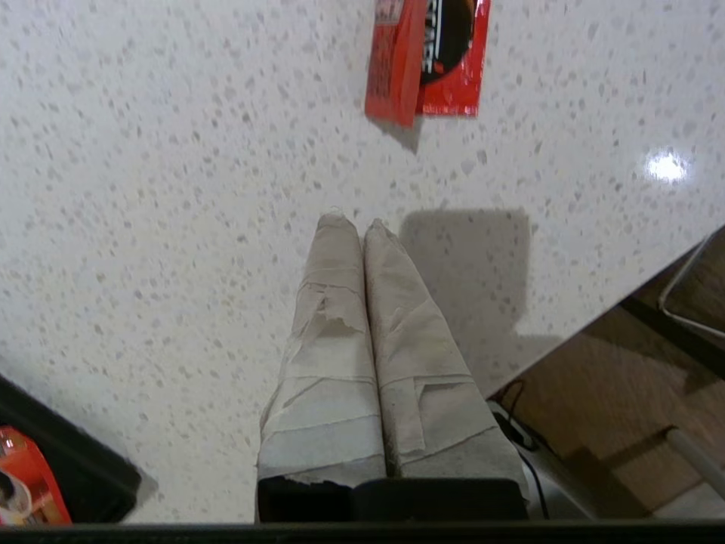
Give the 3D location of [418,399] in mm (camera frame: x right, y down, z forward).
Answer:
(9, 21, 82)

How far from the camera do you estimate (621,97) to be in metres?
0.17

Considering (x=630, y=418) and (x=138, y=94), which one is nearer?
(x=138, y=94)

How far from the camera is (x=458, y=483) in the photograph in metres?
0.07

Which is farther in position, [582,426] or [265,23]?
[582,426]

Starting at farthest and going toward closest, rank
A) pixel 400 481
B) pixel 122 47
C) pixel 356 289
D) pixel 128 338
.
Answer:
1. pixel 128 338
2. pixel 122 47
3. pixel 356 289
4. pixel 400 481

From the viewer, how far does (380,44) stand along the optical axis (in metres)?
0.16

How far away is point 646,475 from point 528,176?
149.1 centimetres

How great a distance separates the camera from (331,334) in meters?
0.09

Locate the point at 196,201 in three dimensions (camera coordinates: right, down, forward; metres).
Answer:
(-0.062, -0.026, 0.176)

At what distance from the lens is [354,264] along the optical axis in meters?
0.11

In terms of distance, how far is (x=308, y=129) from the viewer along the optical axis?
0.17 m

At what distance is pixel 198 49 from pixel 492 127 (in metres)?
0.10

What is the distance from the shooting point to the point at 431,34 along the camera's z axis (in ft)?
0.52

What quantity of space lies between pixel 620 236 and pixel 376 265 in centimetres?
12.5

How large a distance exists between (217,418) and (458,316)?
0.11 metres

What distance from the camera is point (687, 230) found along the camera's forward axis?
0.628 ft

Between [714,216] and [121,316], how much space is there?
0.757 ft

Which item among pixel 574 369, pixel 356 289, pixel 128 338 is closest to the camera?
pixel 356 289

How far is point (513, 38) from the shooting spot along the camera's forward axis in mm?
165

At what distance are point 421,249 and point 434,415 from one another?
0.11 m

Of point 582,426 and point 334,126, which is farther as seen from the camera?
point 582,426

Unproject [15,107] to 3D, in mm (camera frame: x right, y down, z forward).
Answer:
(-124, -59, 162)
